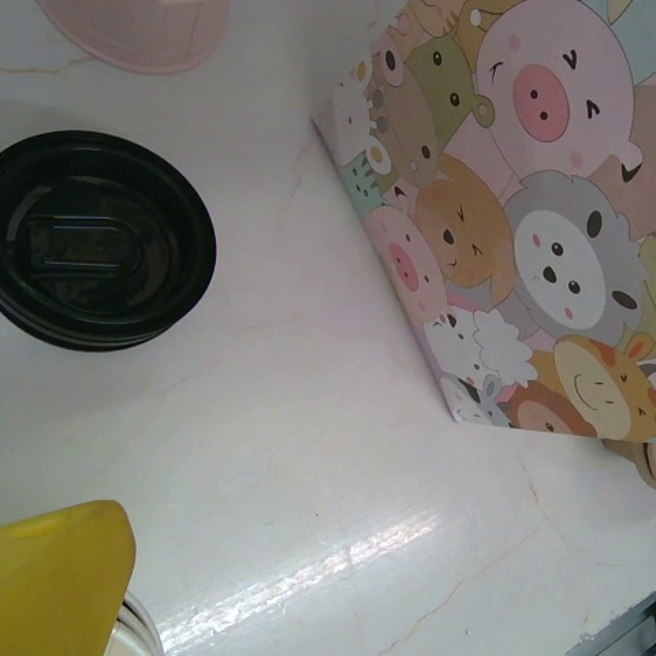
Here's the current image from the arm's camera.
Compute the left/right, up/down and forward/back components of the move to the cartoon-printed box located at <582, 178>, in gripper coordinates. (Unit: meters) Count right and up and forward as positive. 0.064, 0.038, 0.119
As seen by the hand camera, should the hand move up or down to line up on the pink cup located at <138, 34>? up
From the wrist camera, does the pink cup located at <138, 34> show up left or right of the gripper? left
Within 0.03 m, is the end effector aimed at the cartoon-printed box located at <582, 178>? No.
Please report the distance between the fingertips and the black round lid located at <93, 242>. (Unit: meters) 0.201
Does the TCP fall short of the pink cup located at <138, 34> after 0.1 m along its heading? Yes.
